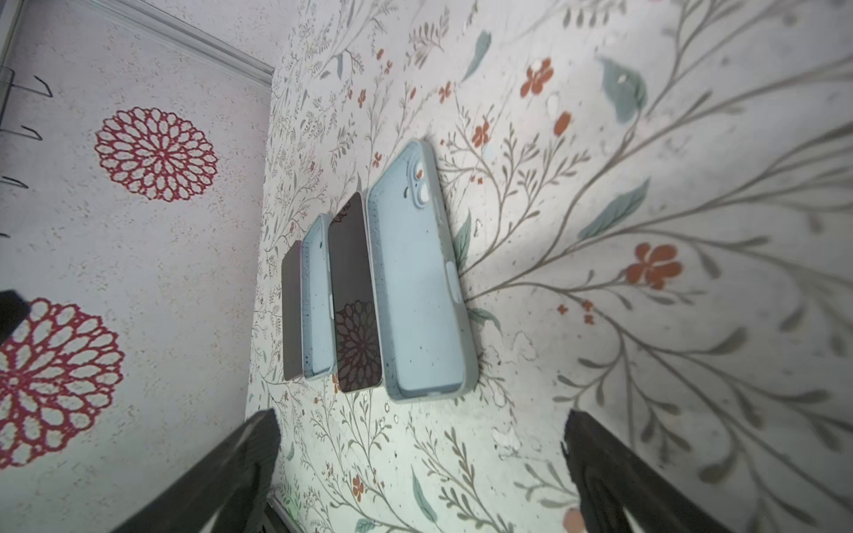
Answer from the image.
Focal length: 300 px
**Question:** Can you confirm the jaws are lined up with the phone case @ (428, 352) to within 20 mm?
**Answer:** No

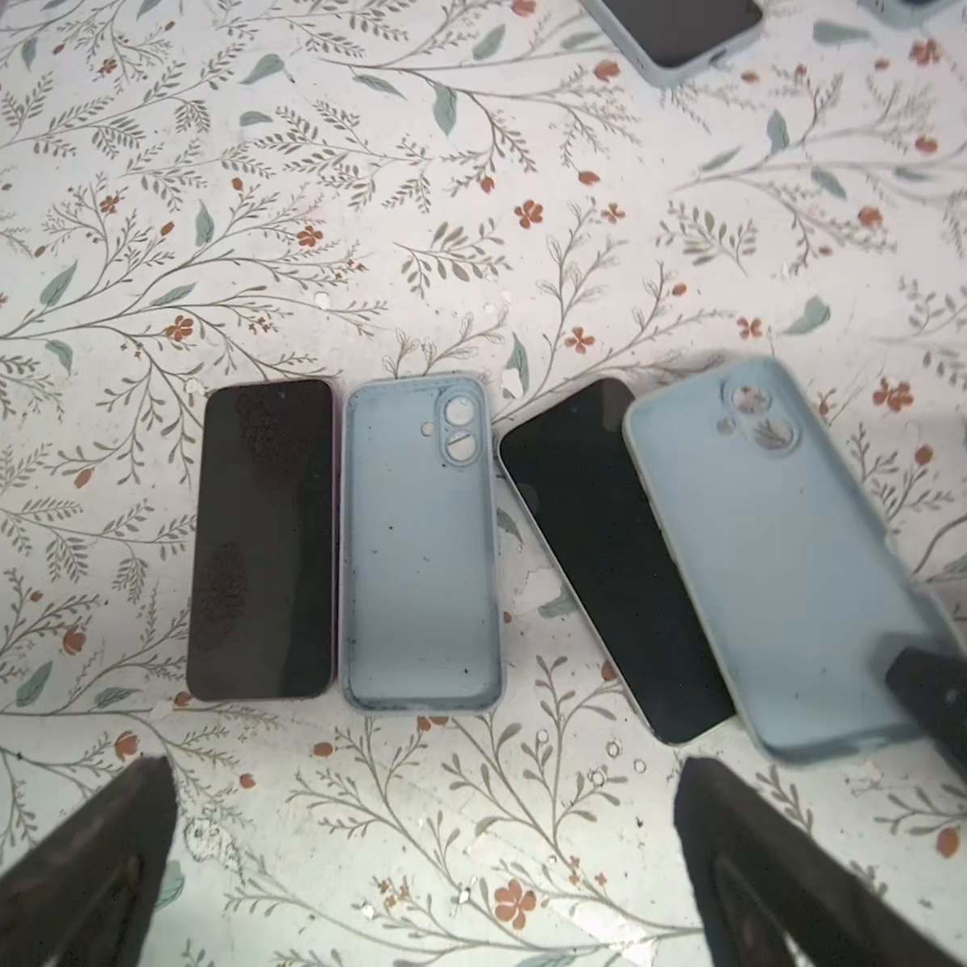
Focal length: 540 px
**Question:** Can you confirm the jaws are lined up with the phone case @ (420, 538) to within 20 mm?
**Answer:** No

